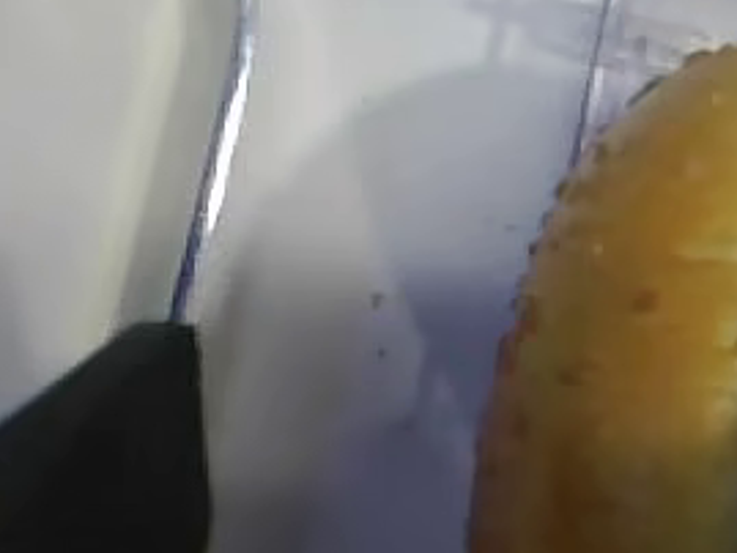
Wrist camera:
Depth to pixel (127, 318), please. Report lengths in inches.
8.7 inches

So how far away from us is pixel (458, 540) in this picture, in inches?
8.6 inches

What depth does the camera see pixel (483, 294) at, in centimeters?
21.9 centimeters

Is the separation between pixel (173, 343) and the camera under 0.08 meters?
No

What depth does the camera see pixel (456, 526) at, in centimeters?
21.9 centimeters

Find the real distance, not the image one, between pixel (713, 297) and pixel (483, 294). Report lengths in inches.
3.9 inches

